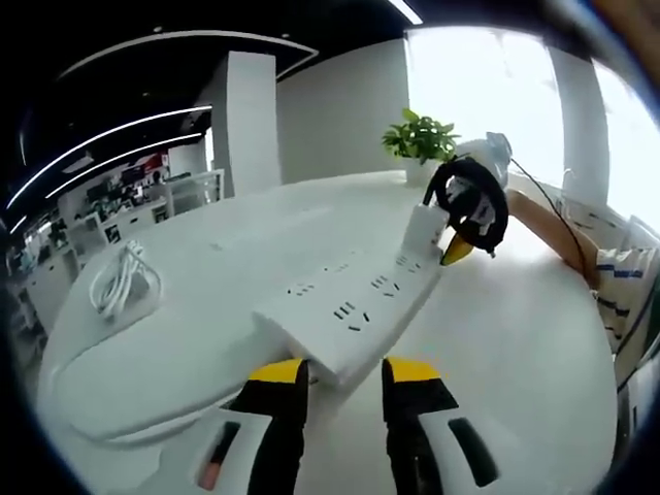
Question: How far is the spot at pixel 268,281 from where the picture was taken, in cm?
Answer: 22.5 centimetres from the camera.

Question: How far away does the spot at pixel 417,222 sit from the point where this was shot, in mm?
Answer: It's roughly 228 millimetres from the lens.

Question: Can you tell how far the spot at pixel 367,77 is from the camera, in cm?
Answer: The depth is 194.6 centimetres.

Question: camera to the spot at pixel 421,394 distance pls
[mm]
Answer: It's about 70 millimetres away.

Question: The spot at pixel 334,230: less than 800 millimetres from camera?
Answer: yes

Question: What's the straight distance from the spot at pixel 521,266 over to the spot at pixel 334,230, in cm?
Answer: About 30.5 centimetres.

